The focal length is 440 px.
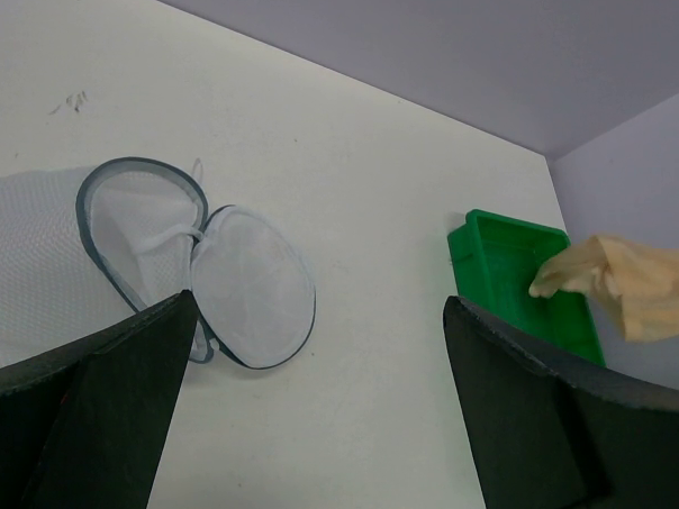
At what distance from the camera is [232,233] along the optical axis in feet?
1.494

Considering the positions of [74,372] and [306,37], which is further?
[306,37]

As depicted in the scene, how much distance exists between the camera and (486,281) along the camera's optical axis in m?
0.587

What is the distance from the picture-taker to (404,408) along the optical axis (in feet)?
1.704

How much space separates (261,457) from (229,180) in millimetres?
290

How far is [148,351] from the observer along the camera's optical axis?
0.375 ft

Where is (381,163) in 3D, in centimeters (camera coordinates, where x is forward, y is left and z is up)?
(64.2, -6.1, 13.3)

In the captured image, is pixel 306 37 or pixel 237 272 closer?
pixel 237 272

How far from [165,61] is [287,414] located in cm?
41.3

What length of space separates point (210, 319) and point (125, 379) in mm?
292

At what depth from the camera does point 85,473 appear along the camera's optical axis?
86 mm

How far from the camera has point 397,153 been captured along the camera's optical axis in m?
0.669

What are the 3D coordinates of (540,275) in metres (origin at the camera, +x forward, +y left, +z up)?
(0.687, -0.313, -0.033)

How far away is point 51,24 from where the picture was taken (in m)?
0.439

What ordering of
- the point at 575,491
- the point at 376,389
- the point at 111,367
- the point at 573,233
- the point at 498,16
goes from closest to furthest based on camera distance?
1. the point at 575,491
2. the point at 111,367
3. the point at 376,389
4. the point at 498,16
5. the point at 573,233

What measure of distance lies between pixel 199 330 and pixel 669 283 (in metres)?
0.562

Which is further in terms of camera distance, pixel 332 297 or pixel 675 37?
pixel 675 37

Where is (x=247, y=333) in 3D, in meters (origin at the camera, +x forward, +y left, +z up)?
(0.440, 0.092, -0.079)

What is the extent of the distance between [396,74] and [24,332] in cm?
58.1

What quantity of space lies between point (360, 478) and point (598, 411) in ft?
1.475

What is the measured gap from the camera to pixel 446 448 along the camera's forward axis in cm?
53.4

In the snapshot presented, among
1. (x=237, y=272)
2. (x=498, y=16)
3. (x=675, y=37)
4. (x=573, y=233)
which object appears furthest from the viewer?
(x=573, y=233)

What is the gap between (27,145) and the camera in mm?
390
